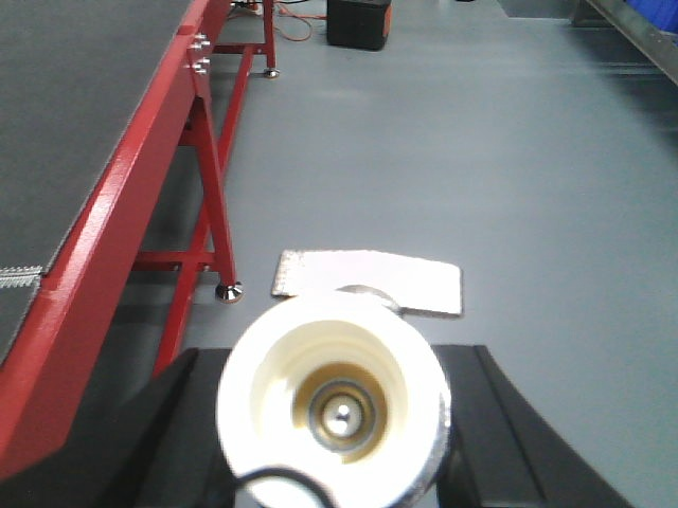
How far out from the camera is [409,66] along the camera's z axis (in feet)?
9.21

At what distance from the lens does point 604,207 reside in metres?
1.93

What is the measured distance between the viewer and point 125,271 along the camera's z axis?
2.231 feet

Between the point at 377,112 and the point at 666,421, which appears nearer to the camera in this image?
the point at 666,421

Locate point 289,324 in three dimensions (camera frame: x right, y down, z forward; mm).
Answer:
(-8, 20, 114)

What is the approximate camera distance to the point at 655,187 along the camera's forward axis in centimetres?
201.7

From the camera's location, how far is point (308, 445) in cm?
10.6

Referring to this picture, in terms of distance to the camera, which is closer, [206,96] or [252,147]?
[206,96]

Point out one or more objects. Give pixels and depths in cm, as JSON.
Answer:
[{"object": "conveyor", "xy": [65, 126], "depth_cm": 72.0}]

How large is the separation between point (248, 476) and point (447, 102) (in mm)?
2562

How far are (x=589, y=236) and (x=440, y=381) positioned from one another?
1.91 metres

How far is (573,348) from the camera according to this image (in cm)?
144.0

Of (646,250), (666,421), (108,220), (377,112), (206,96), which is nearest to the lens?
(108,220)

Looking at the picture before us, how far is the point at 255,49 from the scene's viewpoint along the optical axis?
271.2cm

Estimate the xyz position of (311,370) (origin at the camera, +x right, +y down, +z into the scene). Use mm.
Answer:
(-3, 31, 116)

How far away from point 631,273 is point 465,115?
1038 mm

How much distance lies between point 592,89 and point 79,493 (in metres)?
3.00

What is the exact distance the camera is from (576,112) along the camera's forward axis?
245.6cm
